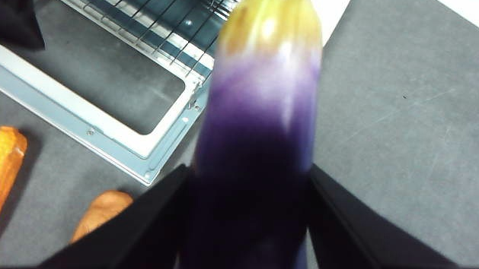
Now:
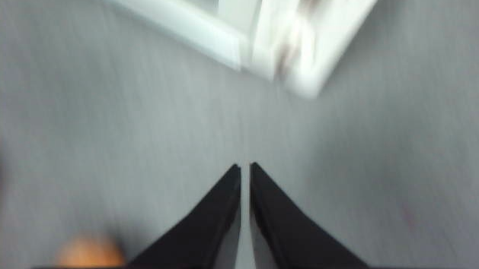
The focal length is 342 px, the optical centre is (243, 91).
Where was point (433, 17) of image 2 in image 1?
[341, 73]
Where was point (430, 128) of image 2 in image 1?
[330, 146]
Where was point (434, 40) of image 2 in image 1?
[340, 89]
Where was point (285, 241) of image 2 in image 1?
on the gripper
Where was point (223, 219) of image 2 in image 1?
on the gripper
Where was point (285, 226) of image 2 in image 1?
on the gripper
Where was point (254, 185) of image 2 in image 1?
on the gripper
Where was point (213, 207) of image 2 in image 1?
on the gripper
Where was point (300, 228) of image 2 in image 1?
on the gripper
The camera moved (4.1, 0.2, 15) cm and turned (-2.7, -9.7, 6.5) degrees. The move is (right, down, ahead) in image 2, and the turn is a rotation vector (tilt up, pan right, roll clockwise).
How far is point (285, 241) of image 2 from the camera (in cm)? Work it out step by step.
In image 1: it moves with the camera, so can't triangulate
Depth: about 7.3 cm
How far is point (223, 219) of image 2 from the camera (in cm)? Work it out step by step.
In image 1: it moves with the camera, so can't triangulate
Depth: about 8.2 cm
